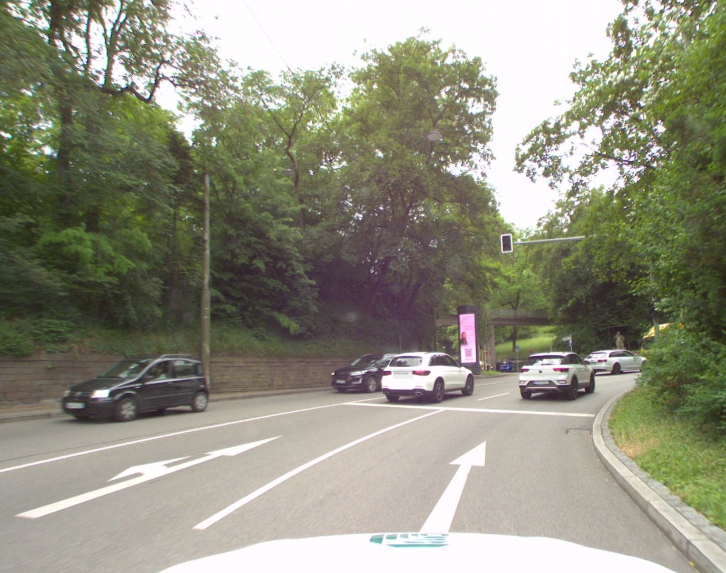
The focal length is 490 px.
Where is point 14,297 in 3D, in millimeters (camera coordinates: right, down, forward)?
(-10717, 437, 16140)

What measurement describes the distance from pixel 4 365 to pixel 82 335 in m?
2.82

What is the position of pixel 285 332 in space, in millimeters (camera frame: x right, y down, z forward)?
(-4030, 2484, 26302)

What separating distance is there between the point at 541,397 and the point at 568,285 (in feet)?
129

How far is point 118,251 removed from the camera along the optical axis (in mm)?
17968

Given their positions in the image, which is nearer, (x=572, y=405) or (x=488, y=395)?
(x=572, y=405)

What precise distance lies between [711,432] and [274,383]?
1997 cm

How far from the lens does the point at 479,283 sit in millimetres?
36395

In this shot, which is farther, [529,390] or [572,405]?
[529,390]

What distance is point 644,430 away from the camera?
715cm

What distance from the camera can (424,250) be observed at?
26.0 m

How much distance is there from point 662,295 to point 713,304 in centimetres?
257

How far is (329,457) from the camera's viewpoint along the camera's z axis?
23.2 feet

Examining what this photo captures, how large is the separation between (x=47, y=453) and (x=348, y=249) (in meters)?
18.6

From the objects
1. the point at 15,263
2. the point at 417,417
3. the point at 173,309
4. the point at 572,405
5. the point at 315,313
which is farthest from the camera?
the point at 315,313

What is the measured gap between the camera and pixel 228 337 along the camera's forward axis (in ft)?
72.4

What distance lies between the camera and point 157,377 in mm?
12232

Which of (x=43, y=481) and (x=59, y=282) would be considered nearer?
(x=43, y=481)

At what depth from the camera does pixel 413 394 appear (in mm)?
14669

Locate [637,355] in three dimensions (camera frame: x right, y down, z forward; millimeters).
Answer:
(5266, 1305, 8852)

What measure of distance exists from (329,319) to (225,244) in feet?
23.0

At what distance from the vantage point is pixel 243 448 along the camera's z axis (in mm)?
7723

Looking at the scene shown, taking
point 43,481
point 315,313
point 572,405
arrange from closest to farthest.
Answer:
point 43,481 → point 572,405 → point 315,313
